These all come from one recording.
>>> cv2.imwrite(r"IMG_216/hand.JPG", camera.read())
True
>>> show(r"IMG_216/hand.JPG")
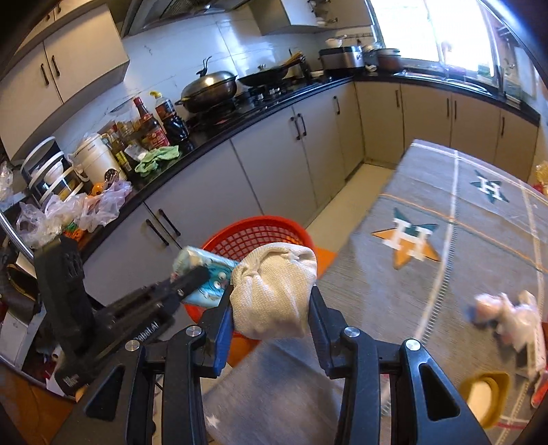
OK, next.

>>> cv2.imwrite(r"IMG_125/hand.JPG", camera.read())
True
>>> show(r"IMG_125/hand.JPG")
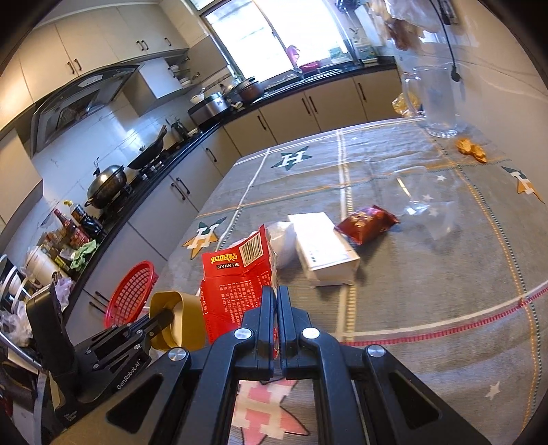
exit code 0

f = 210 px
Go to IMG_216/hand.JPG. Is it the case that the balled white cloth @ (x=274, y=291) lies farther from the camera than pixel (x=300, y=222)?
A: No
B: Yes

A

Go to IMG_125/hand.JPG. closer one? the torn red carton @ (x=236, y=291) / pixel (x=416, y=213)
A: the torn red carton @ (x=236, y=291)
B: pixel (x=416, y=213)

A

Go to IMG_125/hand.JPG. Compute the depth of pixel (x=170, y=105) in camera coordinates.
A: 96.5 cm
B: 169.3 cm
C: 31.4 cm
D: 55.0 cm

B

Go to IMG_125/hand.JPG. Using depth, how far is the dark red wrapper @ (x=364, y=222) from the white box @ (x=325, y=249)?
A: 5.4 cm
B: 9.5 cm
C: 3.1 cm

A

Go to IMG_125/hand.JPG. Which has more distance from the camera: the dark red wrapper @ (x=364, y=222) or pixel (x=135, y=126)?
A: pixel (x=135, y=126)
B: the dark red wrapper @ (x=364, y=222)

A

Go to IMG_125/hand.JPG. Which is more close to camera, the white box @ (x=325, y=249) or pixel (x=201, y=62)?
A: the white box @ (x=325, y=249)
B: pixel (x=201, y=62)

A

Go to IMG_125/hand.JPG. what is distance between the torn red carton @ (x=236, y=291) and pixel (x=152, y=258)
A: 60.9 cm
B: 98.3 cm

B

